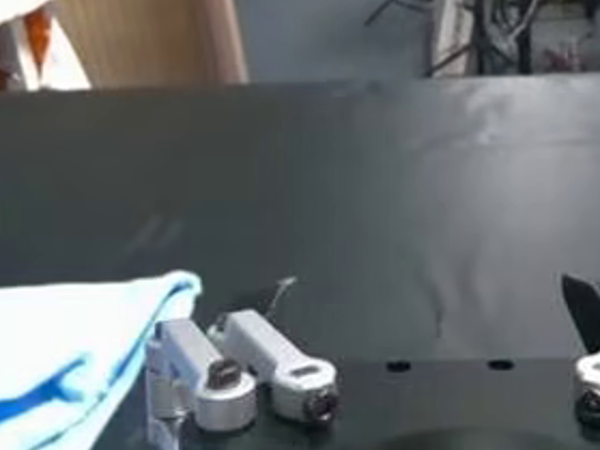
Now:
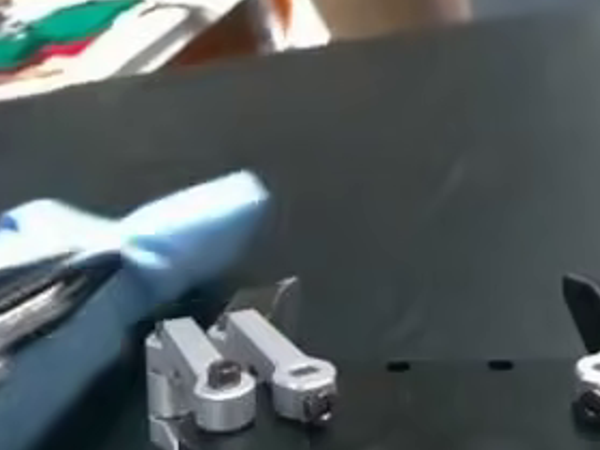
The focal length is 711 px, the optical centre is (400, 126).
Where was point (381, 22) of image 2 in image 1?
[156, 73]
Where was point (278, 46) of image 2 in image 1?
[29, 85]
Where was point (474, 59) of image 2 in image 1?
[193, 124]
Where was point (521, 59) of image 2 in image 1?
[237, 130]
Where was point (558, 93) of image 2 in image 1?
[259, 167]
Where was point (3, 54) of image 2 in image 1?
out of view
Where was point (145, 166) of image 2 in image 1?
out of view
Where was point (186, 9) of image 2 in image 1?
out of view
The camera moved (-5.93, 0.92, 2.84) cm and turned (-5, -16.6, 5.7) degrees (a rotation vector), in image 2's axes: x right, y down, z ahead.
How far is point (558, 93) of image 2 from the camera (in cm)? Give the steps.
In image 1: (259, 167)
Lens distortion: small
With the camera's turn undone = (259, 167) rotated by (5, 16.6, -5.7) degrees = (468, 108)
Parallax in x = 468 − 558 = -90 px
Pixels from centre = 468 − 400 = 68 px
Depth = (focal length × move right − pixels from centre × move ahead) / parallax = (711 × (-5.93) − 68 × 2.84) / (-90) = (-4216.23 − 193.12) / (-90) = -4409.35 / (-90) = 49.0 cm
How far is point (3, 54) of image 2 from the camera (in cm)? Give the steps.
In image 1: out of view, so can't triangulate
Estimated depth ≈ 95.0 cm
